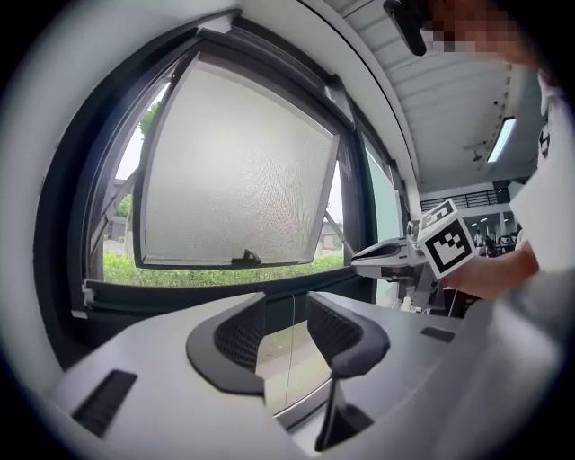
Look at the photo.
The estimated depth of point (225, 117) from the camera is 39 centimetres.
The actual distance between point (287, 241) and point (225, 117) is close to 60 centimetres.
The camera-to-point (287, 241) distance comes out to 69 centimetres.
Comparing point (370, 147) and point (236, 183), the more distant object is point (370, 147).
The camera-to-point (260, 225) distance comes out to 58 centimetres.
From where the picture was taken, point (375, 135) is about 137 centimetres away.
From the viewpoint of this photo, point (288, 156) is 58 centimetres away.
